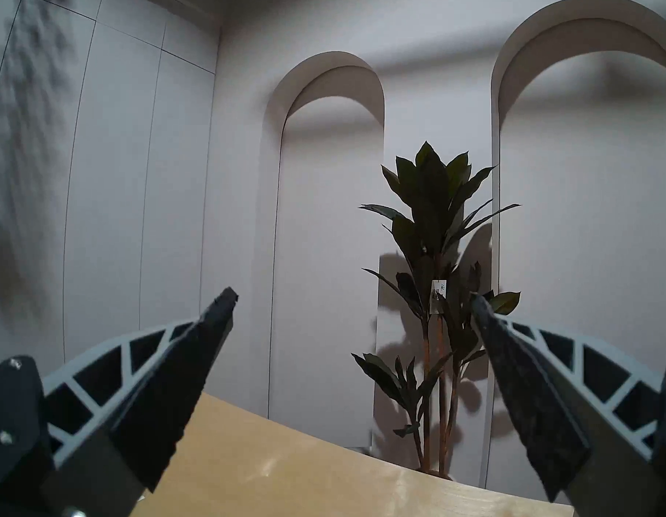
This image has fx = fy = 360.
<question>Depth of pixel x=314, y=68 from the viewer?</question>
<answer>6.3 feet.</answer>
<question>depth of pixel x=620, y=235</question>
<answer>4.1 feet.</answer>
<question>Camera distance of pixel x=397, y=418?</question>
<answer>5.3 feet.</answer>
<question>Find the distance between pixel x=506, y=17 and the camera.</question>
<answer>4.2 feet.</answer>
